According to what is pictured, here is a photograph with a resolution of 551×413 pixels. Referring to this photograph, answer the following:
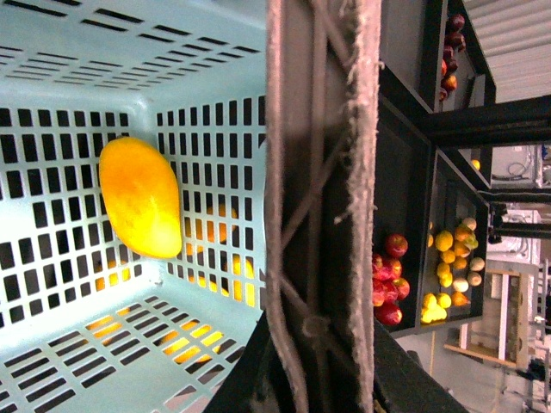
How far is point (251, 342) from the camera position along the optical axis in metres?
0.09

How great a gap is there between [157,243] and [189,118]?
119 mm

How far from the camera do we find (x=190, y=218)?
0.33 metres

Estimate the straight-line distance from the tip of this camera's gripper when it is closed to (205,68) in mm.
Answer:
201

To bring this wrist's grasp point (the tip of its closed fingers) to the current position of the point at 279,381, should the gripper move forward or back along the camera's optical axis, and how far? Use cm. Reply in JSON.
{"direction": "back", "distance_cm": 2.5}

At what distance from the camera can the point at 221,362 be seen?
0.27m

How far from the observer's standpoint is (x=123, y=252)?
13.50 inches

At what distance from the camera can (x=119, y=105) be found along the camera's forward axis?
316 millimetres

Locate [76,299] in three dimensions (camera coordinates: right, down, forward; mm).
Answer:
(-185, 82, 316)

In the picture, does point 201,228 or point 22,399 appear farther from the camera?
point 201,228

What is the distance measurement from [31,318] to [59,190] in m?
0.11

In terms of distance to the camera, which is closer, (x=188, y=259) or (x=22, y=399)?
(x=22, y=399)

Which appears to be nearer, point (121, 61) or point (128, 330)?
point (121, 61)

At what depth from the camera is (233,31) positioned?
7.21 inches

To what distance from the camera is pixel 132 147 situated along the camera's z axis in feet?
0.98

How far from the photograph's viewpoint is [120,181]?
0.29m

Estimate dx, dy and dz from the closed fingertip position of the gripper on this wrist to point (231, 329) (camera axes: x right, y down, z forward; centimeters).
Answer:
(-4.9, 8.6, 21.2)

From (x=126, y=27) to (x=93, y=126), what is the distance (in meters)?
0.16

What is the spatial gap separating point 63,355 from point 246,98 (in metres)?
0.26

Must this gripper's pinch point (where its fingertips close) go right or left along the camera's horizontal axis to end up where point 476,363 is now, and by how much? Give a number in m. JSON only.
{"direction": "right", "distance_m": 0.034}

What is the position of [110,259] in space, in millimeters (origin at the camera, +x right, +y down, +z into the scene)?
(-161, 47, 335)

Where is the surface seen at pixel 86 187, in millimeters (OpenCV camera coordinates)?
(-171, -22, 310)

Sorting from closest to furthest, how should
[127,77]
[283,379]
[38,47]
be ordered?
[283,379] < [38,47] < [127,77]

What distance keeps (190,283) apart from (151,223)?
8.1 cm

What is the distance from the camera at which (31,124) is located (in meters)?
0.27

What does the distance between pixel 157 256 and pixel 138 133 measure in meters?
0.12

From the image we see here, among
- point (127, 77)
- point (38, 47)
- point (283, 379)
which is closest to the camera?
point (283, 379)
